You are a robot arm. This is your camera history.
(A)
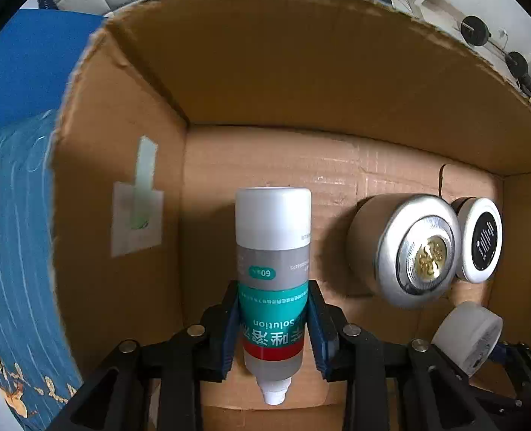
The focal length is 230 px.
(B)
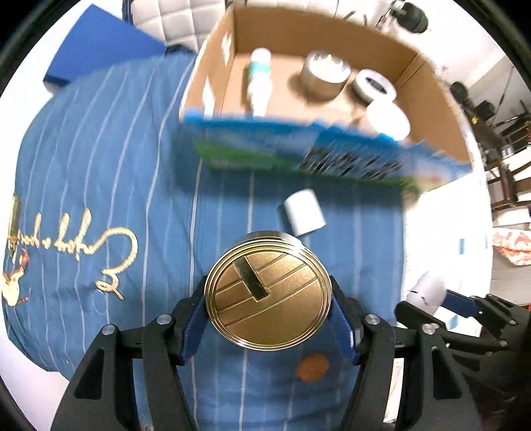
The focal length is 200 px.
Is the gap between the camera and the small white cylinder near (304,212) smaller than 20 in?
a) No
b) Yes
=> b) Yes
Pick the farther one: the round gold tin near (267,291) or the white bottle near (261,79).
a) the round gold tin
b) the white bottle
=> b) the white bottle
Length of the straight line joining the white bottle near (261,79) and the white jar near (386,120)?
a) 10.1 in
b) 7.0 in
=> b) 7.0 in
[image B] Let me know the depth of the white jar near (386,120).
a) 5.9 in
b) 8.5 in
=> b) 8.5 in
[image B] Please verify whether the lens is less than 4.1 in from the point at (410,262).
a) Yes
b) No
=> b) No
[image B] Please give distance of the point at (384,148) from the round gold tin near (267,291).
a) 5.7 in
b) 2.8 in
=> a) 5.7 in
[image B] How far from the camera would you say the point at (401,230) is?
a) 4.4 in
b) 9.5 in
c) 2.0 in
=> b) 9.5 in
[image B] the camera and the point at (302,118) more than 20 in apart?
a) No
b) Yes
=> a) No
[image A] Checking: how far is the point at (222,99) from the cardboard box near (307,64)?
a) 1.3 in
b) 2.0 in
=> b) 2.0 in
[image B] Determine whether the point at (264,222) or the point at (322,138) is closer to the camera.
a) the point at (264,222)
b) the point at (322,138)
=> b) the point at (322,138)
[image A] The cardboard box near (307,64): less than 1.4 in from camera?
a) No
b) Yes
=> a) No
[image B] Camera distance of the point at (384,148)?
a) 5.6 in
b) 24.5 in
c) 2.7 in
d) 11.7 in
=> a) 5.6 in
